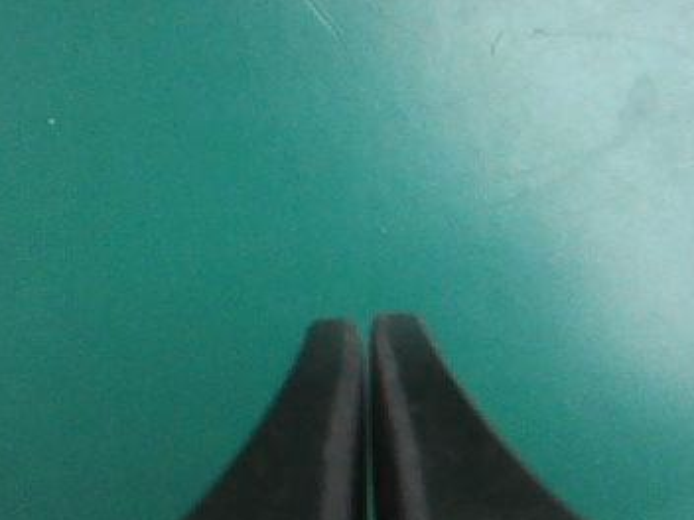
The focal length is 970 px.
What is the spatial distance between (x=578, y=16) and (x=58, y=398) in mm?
127

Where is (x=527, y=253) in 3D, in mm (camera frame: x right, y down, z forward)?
(34, -1, 185)

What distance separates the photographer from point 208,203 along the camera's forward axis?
0.194 metres

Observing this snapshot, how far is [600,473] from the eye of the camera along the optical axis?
18.4 centimetres

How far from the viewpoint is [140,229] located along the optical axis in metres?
0.196

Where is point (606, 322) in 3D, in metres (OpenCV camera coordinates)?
(0.048, 0.011, 0.183)

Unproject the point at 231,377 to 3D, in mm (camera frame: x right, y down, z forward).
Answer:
(-22, 22, 194)

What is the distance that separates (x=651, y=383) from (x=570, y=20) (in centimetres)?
6.9

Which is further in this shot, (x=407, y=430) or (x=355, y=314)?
(x=355, y=314)

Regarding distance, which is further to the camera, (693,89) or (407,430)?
(693,89)

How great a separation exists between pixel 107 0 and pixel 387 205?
0.072 m

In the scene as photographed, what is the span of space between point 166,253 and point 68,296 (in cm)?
2.2

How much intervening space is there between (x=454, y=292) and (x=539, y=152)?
0.031 m

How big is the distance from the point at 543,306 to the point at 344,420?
0.098 m

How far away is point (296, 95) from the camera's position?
19.1 centimetres

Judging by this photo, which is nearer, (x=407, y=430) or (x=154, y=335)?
(x=407, y=430)

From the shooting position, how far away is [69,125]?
19.8 centimetres

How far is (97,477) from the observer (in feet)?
0.653

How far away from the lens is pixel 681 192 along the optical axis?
0.180 meters

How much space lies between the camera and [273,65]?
19.2 centimetres

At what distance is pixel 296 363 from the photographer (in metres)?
0.106
